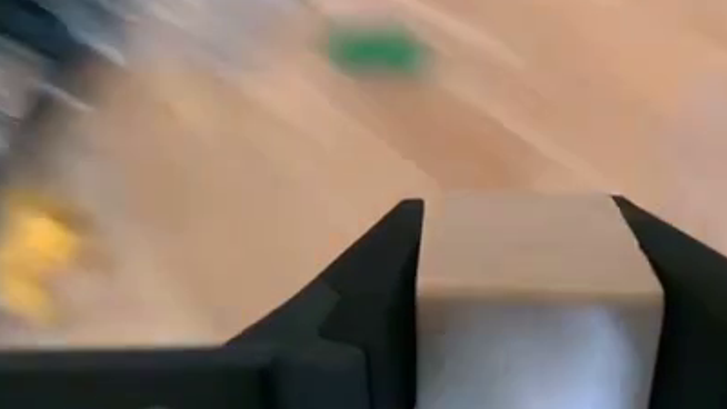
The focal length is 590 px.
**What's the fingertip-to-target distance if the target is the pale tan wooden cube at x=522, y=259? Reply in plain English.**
The pale tan wooden cube at x=522, y=259 lies roughly 28 millimeters from the fingertips.

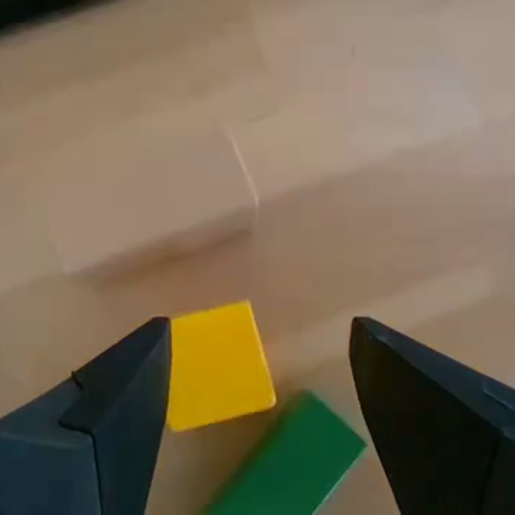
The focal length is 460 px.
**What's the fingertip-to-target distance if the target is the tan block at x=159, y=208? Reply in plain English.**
The tan block at x=159, y=208 lies roughly 49 millimeters from the fingertips.

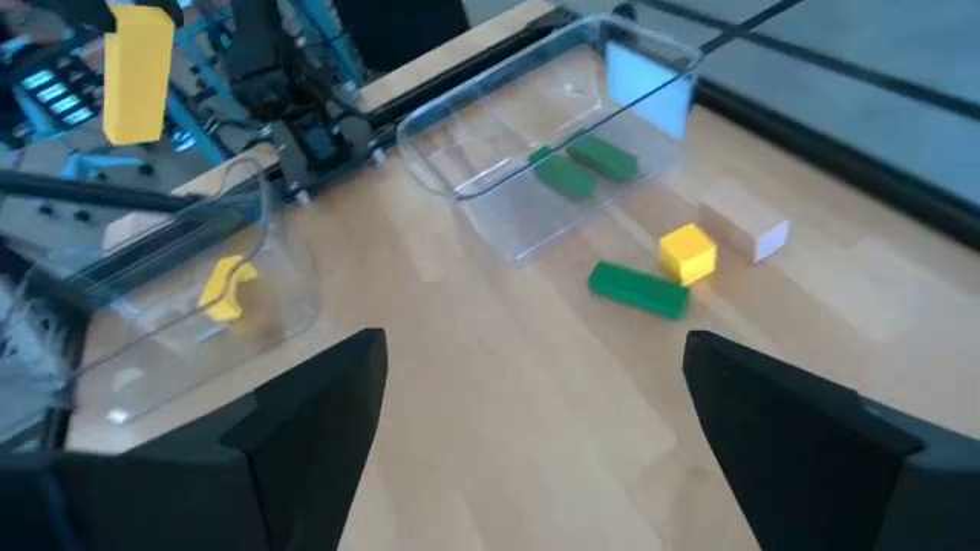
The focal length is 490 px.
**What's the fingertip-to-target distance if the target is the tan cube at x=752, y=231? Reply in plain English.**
The tan cube at x=752, y=231 lies roughly 316 millimeters from the fingertips.

